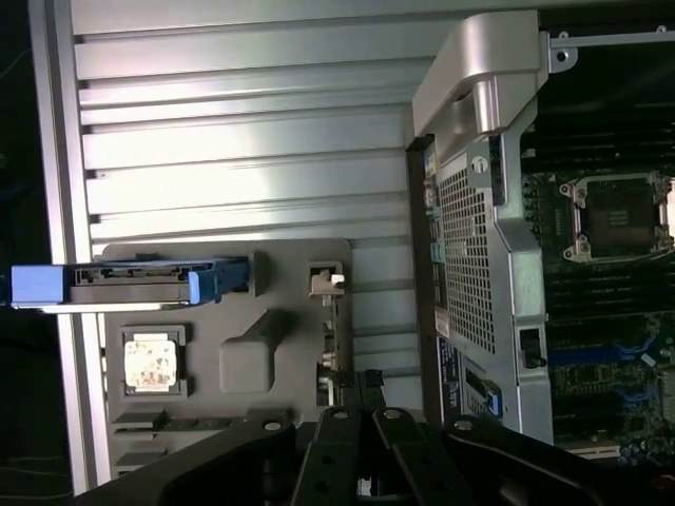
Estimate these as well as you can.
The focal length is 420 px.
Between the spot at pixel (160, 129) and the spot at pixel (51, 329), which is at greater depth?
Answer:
the spot at pixel (51, 329)
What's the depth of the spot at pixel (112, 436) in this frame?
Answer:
0.339 meters
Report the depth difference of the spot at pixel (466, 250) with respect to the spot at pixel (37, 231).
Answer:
-0.912 meters
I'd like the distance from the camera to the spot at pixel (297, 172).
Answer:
0.369 meters
